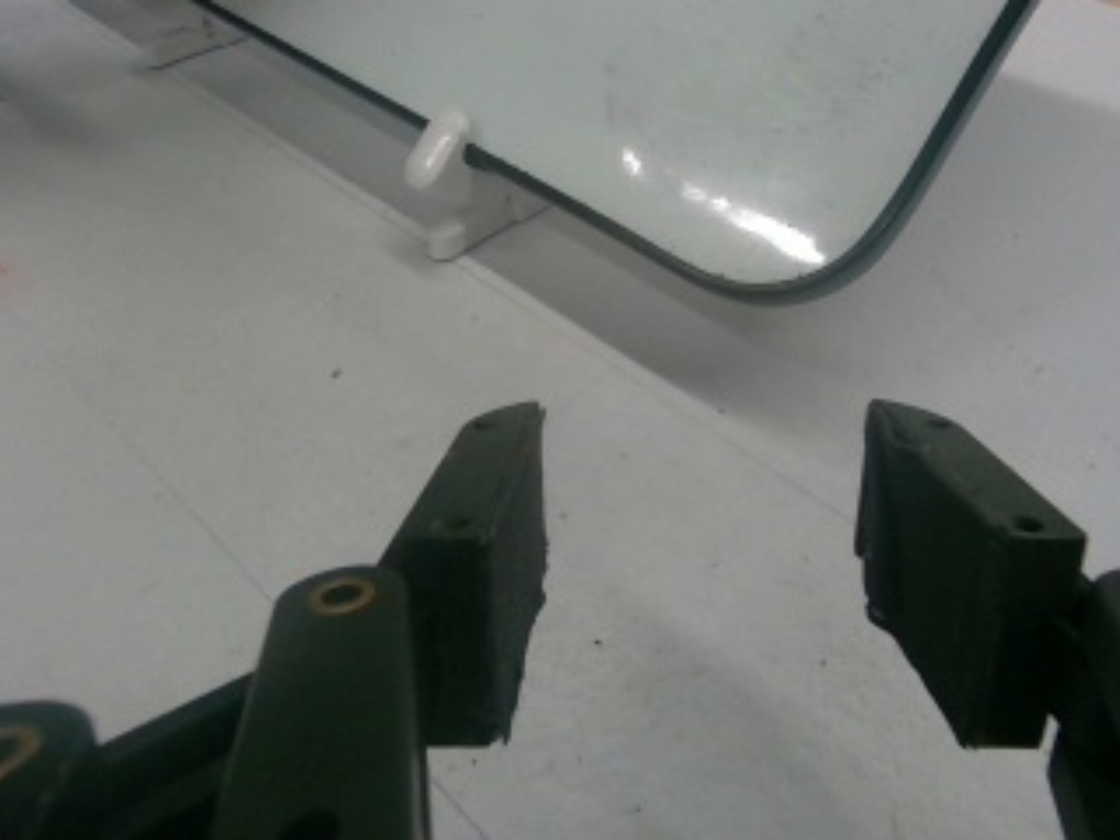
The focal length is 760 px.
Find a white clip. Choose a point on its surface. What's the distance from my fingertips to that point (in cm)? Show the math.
Where the fingertips would meet: pixel (695, 463), depth: about 11.2 cm
White clip: pixel (495, 204), depth: about 21.6 cm
Forward = object depth - fingertip depth = 21.6 - 11.2 = 10.4 cm
Right of the fingertips: about -4.9 cm
Down from the fingertips: about -6.7 cm
Distance = sqrt(forward^2 + right^2 + down^2) = sqrt(10.4^2 + (-4.9)^2 + (-6.7)^2) = 13.3 cm
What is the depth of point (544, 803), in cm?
13.0
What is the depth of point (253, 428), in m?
0.179
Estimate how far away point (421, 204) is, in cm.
23.3
